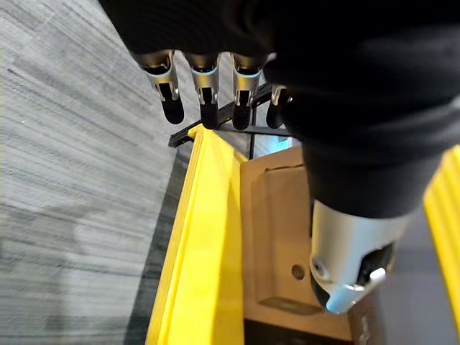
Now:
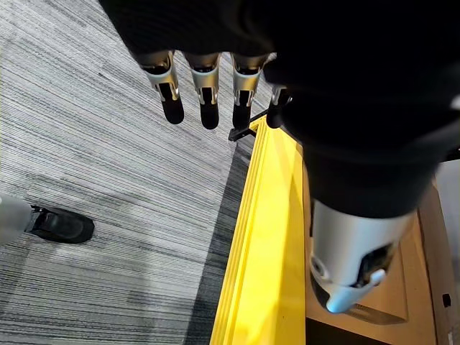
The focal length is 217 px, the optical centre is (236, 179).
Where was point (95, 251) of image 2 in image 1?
[2, 274]
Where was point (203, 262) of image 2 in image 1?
[139, 276]
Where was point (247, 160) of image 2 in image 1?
[186, 167]
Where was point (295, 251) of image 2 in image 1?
[232, 254]
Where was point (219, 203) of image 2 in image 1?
[158, 211]
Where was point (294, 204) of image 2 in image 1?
[232, 208]
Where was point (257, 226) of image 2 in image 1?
[194, 232]
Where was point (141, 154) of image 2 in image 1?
[61, 161]
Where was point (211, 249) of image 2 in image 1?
[149, 261]
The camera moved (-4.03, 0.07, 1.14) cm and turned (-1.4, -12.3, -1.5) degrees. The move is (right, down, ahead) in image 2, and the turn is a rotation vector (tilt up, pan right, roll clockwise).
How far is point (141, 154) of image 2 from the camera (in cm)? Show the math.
Match in image 1: (61, 161)
Lens distortion: small
Corrected for the turn = (61, 161) rotated by (1.4, 12.3, 1.5) degrees = (128, 155)
Disparity in x = 128 - 141 = -13 px
Pixels from centre = 128 - 236 = -108 px
Depth = (focal length · move right - pixels from centre · move ahead) / disparity = (217 · (-4.03) - (-108) · 1.14) / (-13) = (-874.51 - (-123.12)) / (-13) = -751.39 / (-13) = 57.8 cm
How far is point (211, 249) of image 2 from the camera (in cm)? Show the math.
Match in image 1: (149, 261)
Lens distortion: small
Corrected for the turn = (149, 261) rotated by (1.4, 12.3, 1.5) degrees = (198, 249)
Disparity in x = 198 - 211 = -13 px
Pixels from centre = 198 - 236 = -38 px
Depth = (focal length · move right - pixels from centre · move ahead) / disparity = (217 · (-4.03) - (-38) · 1.14) / (-13) = (-874.51 - (-43.32)) / (-13) = -831.19 / (-13) = 63.9 cm
